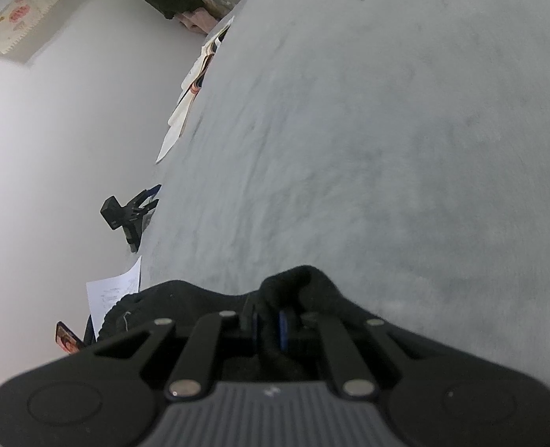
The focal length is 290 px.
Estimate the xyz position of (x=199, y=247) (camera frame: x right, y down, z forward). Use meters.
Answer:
(-0.086, 0.027, 0.325)

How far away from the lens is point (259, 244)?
0.702ft

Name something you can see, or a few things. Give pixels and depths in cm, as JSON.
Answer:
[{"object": "black gadget", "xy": [127, 216], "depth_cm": 77.0}, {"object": "white wall", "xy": [28, 158], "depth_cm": 121.3}, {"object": "grey sheet", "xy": [382, 138], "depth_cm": 14.3}]

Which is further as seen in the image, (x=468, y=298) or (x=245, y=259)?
(x=245, y=259)

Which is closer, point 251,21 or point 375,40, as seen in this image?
point 375,40

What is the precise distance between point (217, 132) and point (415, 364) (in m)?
0.433

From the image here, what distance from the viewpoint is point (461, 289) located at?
0.085 meters

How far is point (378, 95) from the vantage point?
0.154 metres

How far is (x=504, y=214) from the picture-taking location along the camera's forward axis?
0.079m

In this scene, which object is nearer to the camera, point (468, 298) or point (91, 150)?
point (468, 298)

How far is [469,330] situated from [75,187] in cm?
177.8

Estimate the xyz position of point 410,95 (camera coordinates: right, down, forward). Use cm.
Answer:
(7.1, -6.8, 13.3)

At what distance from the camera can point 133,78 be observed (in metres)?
1.657

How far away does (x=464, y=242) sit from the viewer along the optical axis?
0.090 meters

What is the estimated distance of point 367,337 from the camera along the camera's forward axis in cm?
7.8

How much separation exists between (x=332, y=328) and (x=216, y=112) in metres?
0.497

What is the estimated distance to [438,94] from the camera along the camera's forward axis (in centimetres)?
11.7

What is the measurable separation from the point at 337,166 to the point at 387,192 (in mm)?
45
